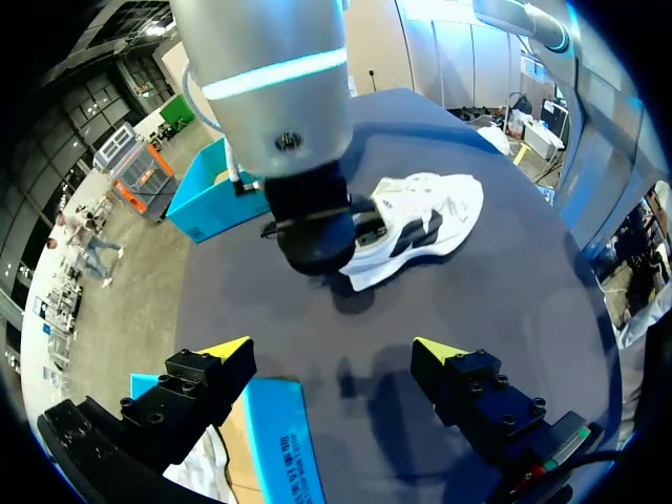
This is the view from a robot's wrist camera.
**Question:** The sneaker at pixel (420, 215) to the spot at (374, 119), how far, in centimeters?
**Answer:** It comes to 59.8 centimeters.

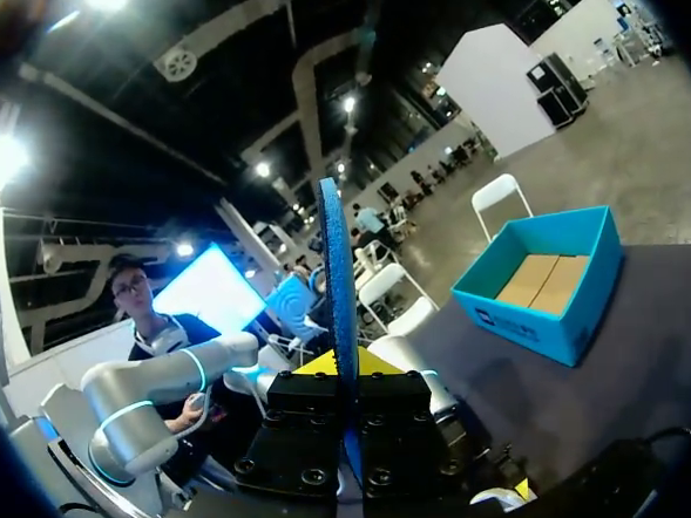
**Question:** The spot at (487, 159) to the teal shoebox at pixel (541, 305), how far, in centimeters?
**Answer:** It comes to 675.7 centimeters.

